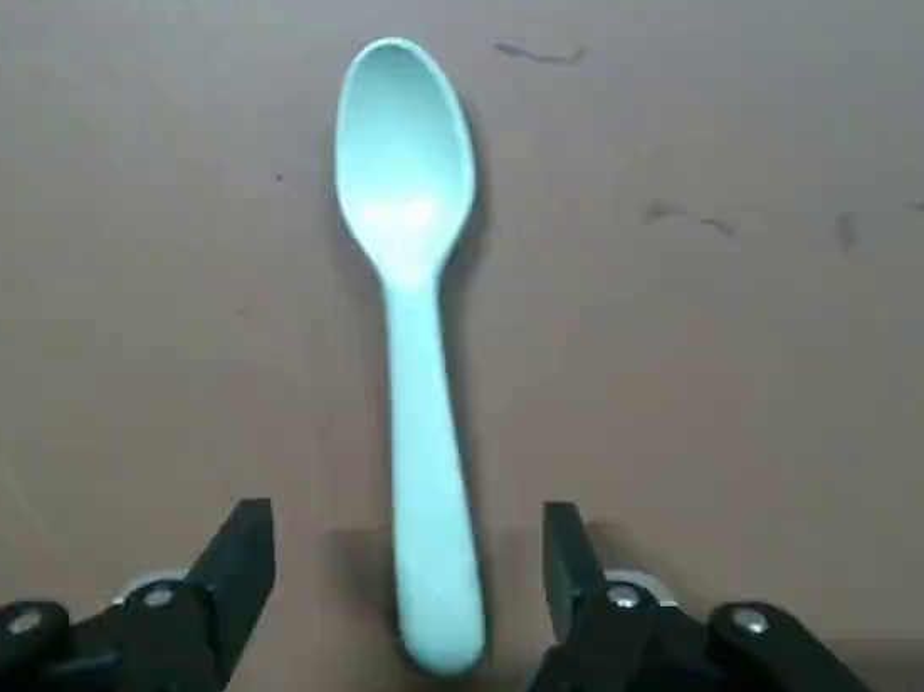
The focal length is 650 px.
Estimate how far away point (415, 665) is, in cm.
17.4
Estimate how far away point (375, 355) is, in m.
0.17
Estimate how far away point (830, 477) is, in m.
0.15
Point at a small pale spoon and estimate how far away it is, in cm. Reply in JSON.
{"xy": [405, 274], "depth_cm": 15.5}
